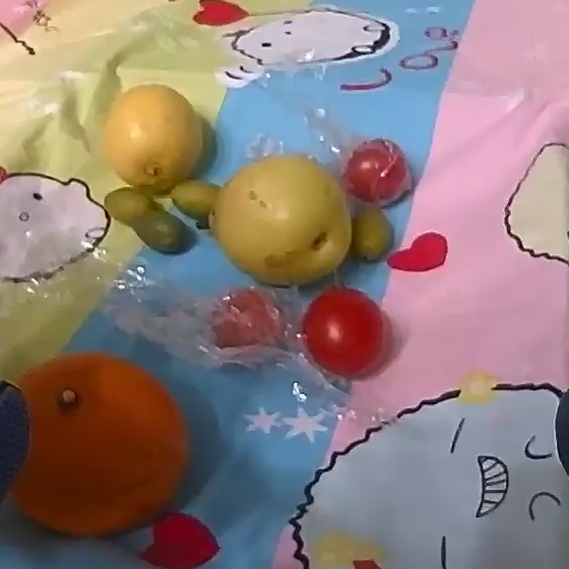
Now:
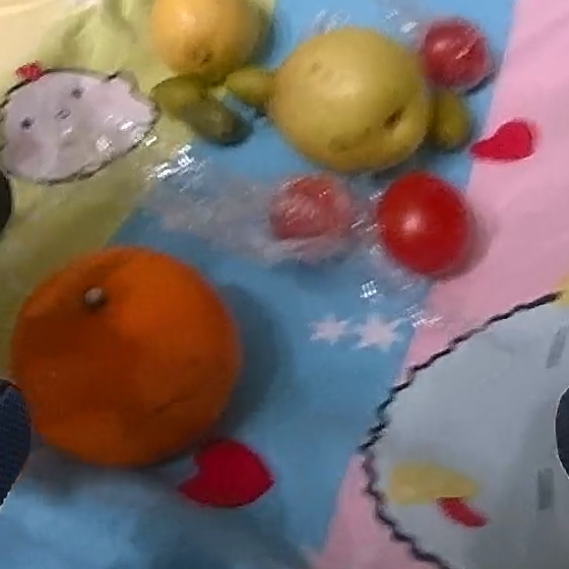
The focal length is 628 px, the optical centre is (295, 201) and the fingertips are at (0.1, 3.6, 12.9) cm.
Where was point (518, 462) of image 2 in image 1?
[422, 531]
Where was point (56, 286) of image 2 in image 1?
[29, 382]
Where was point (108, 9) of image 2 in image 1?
[65, 115]
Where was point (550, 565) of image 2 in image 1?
out of view
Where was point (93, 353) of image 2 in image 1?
[65, 442]
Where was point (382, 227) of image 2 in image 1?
[307, 336]
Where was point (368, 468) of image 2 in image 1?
[297, 537]
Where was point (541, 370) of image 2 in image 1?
[442, 456]
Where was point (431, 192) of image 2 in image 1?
[351, 304]
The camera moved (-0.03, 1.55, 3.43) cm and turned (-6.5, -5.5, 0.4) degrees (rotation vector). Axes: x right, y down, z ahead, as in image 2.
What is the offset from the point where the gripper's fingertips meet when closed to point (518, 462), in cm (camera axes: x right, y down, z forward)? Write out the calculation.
Match in image 1: (422, 531)
Lens distortion: too large to triangulate
Depth ≈ 14.0 cm
Right of the camera ≈ 5.6 cm
Down from the camera ≈ 6.5 cm
From the fingertips = (right, down, depth) - fingertips = (5.6, 6.5, 14.0) - (0.1, 3.6, 12.9) = (5.5, 2.9, 1.1) cm
Is that point where the fingertips would close? no
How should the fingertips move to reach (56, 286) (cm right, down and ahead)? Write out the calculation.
Match in image 1: (29, 382)
Lens distortion: too large to triangulate
Depth ≈ 16.1 cm
Right of the camera ≈ -6.5 cm
Down from the camera ≈ 2.3 cm
From the fingertips = (right, down, depth) - fingertips = (-6.5, 2.3, 16.1) - (0.1, 3.6, 12.9) = (-6.6, -1.3, 3.2) cm
Is that point where the fingertips would close? no
